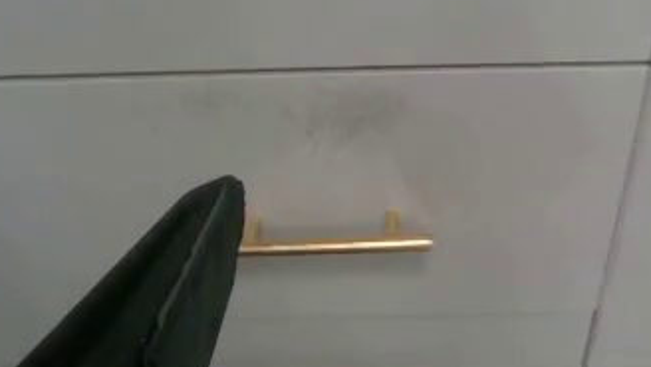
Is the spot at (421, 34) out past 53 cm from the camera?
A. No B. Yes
A. No
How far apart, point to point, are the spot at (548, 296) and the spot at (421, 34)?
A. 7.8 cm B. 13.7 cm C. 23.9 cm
C. 23.9 cm
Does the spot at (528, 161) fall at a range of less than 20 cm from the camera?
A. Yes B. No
B. No
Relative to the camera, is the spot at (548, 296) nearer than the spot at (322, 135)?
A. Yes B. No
B. No
